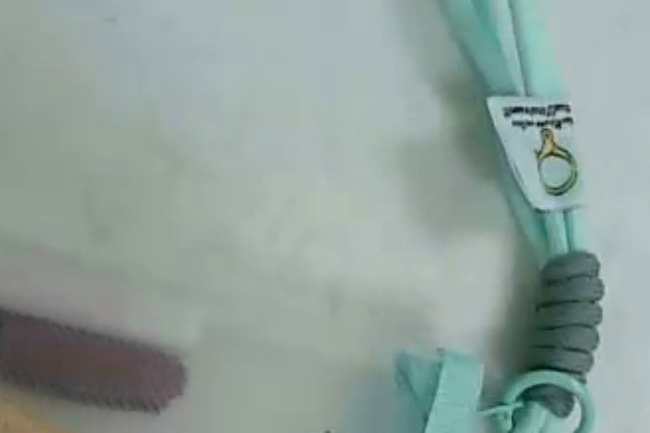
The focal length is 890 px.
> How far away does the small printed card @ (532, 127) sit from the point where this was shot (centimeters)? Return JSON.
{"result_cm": 22.6}
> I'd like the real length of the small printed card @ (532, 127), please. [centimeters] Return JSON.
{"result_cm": 3.0}
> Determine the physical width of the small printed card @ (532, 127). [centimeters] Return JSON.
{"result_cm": 1.8}
